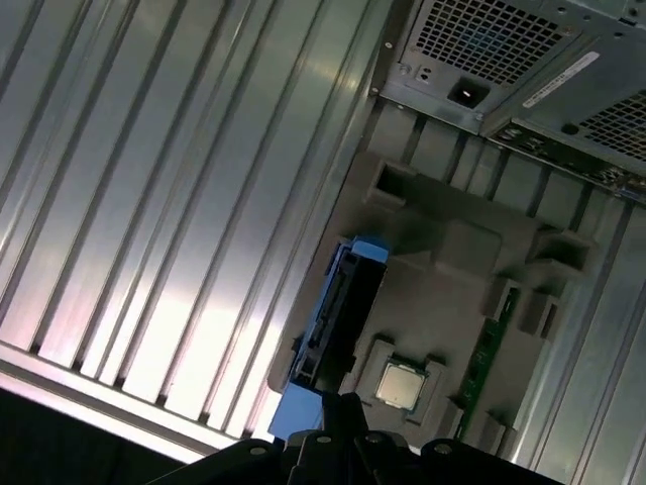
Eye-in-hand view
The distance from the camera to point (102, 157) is 14 inches.
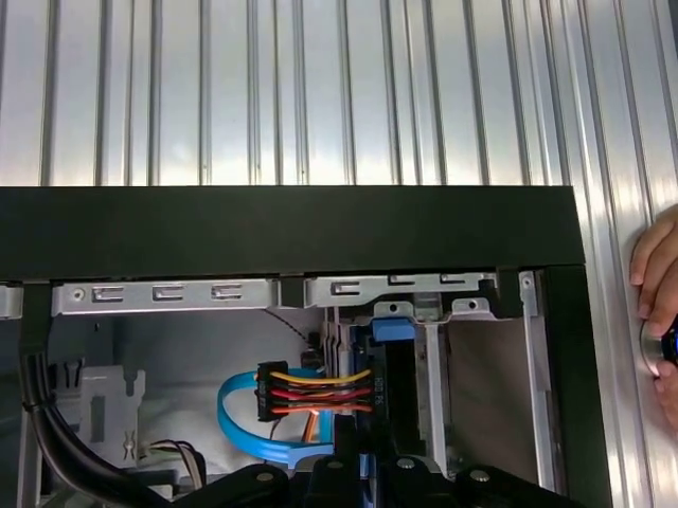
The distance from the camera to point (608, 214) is 15 inches.
